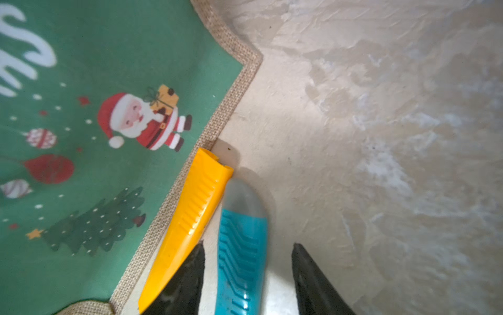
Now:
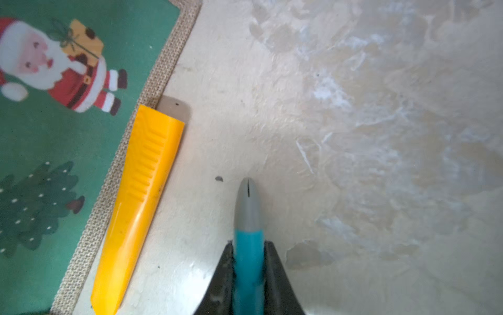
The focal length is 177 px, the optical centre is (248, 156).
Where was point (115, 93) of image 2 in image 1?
[180, 134]
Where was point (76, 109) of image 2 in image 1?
[151, 148]
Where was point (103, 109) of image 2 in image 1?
[170, 146]
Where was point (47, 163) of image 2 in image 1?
[126, 189]
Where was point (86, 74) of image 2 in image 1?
[163, 121]
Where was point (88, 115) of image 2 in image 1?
[159, 152]
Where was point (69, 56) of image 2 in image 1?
[154, 110]
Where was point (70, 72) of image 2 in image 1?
[152, 122]
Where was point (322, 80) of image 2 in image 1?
[378, 154]
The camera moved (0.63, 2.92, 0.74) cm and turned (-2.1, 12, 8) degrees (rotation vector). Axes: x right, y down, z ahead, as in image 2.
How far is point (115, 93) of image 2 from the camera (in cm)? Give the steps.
Match in image 1: (180, 134)
Lens distortion: small
Corrected for the turn = (180, 134) rotated by (2.1, -12, -8) degrees = (129, 138)
Parallax in y = 138 − 93 = 45 px
Pixels from centre = 138 − 156 = -18 px
Depth = (focal length × move down − pixels from centre × move ahead) / parallax = (177 × 2.92 − (-18) × 0.74) / 45 = (516.84 − (-13.32)) / 45 = 530.16 / 45 = 11.8 cm
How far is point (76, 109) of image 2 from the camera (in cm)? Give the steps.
Match in image 1: (151, 148)
Lens distortion: small
Corrected for the turn = (151, 148) rotated by (2.1, -12, -8) degrees = (95, 158)
Parallax in y = 158 − 109 = 49 px
Pixels from centre = 158 − 156 = 2 px
Depth = (focal length × move down − pixels from centre × move ahead) / parallax = (177 × 2.92 − 2 × 0.74) / 49 = (516.84 − 1.48) / 49 = 515.36 / 49 = 10.5 cm
